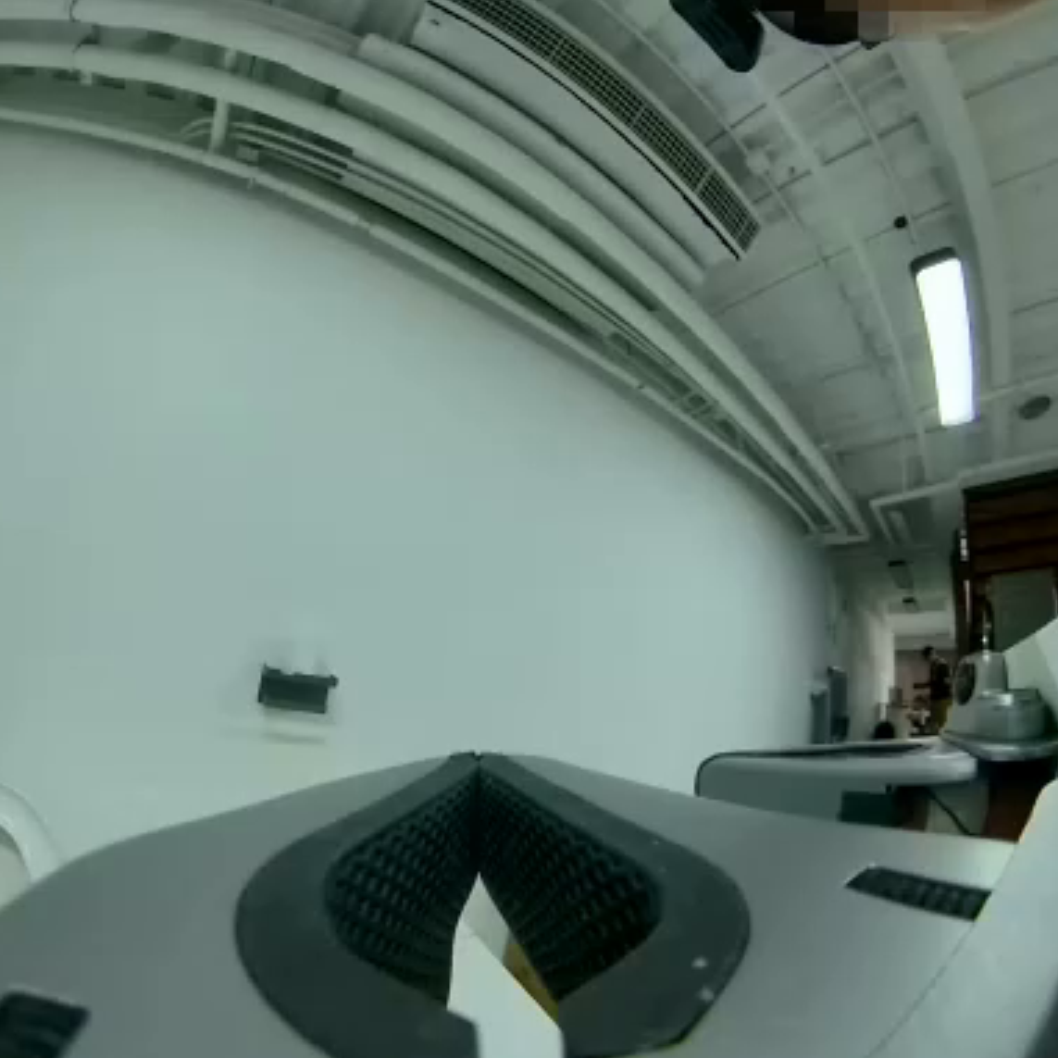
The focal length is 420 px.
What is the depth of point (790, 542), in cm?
296.9
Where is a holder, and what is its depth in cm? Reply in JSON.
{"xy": [301, 687], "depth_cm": 96.9}
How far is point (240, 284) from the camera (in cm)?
104.9
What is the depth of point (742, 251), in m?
1.177
